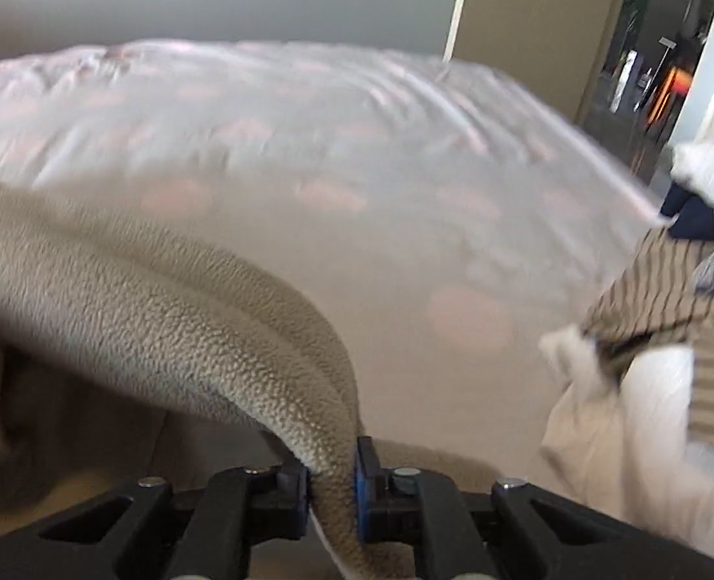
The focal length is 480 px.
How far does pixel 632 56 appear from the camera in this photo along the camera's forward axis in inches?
137.69

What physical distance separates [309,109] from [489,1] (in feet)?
4.240

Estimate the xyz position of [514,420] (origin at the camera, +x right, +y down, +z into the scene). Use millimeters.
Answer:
(106, 85, 304)

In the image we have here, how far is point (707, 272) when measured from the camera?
25.8cm

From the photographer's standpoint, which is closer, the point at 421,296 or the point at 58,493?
the point at 58,493

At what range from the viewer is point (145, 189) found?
0.447 m

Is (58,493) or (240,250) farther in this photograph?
(240,250)

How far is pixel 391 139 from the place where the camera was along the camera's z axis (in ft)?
1.996

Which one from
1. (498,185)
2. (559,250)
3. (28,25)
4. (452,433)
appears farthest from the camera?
(28,25)

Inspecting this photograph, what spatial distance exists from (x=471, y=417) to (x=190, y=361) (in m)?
0.229

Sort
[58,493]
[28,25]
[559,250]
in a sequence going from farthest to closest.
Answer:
[28,25]
[559,250]
[58,493]

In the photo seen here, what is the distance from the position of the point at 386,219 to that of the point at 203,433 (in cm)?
28.4

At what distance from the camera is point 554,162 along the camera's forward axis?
65.7 cm

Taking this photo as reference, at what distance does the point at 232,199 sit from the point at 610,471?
389mm

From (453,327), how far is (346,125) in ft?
1.215

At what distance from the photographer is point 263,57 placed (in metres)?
0.855

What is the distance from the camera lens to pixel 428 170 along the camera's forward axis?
21.75 inches

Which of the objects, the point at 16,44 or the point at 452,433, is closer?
the point at 452,433

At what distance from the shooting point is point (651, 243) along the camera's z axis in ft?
1.121

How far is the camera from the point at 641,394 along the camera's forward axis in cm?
25.2

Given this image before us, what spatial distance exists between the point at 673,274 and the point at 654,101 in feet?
10.898

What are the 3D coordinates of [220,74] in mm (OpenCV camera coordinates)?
(-229, -375, 754)

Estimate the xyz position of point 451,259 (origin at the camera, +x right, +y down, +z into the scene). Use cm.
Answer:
(8.3, -2.7, 42.4)
